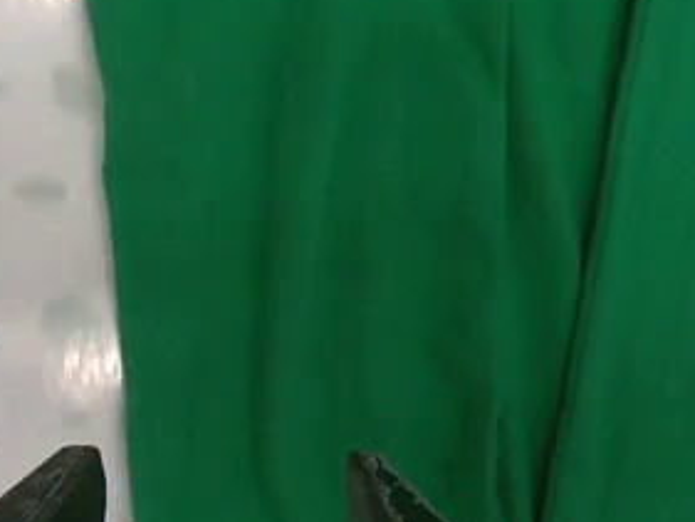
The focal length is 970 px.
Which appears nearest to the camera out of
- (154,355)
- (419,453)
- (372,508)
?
(372,508)

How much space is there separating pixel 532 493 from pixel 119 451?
0.395 feet

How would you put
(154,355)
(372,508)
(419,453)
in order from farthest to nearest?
(419,453), (154,355), (372,508)

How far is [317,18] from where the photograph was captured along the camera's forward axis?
0.760 ft

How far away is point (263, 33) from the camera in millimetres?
230

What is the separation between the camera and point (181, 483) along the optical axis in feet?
0.81

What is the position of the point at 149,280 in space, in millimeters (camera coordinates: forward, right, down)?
(235, -49, 5)

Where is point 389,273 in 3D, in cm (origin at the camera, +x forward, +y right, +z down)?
(25.1, 1.0, 0.3)

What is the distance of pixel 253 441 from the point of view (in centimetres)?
25.0

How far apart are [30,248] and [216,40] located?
0.218 feet

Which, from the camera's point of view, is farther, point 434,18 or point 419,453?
point 419,453

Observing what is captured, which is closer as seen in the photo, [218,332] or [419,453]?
[218,332]

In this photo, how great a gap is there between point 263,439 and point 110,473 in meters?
0.04

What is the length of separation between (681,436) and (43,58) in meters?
0.21

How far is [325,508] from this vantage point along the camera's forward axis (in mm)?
258

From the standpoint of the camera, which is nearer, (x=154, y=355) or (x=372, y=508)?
(x=372, y=508)

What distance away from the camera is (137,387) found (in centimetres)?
23.8

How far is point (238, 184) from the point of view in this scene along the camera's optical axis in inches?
9.27

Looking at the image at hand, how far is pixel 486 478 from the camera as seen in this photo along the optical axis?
26.5cm

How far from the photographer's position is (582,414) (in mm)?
277

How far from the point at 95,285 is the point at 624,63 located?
15.0 centimetres

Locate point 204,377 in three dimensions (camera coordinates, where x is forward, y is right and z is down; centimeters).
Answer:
(24.3, -3.7, 3.0)

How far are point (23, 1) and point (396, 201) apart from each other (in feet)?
0.33
